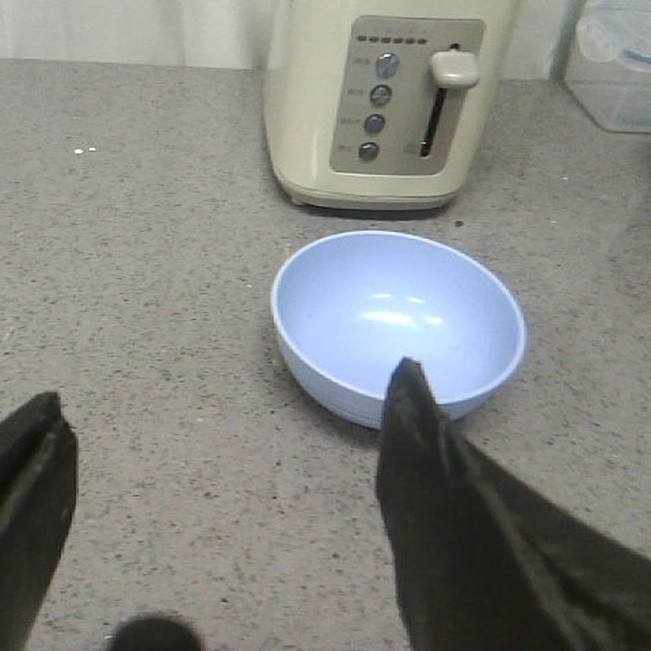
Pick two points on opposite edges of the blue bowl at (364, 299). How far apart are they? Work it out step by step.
Actual size ~ 13.2 cm
Edge pixels: (278, 340), (520, 311)
Apparent size = sqrt((520 - 278)**2 + (340 - 311)**2) = 244 px
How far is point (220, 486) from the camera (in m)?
0.333
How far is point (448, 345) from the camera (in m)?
0.391
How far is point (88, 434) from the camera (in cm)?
35.2
